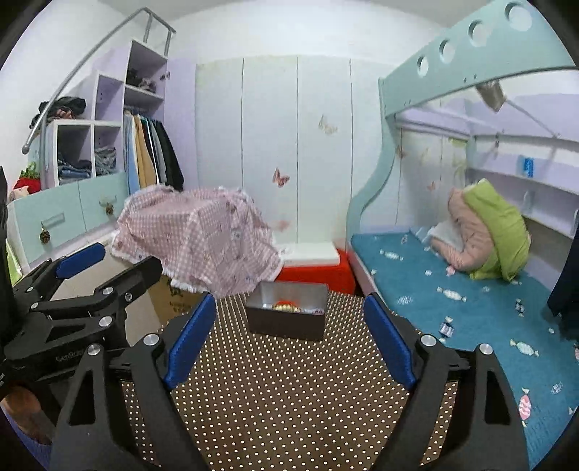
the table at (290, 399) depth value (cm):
25.8
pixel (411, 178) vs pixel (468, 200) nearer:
pixel (468, 200)
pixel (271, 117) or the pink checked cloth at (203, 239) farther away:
pixel (271, 117)
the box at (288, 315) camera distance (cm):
36.5
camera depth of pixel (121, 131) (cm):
88.9
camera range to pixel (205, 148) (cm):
147.9
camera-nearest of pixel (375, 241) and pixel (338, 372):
pixel (338, 372)
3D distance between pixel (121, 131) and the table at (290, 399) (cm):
139.6
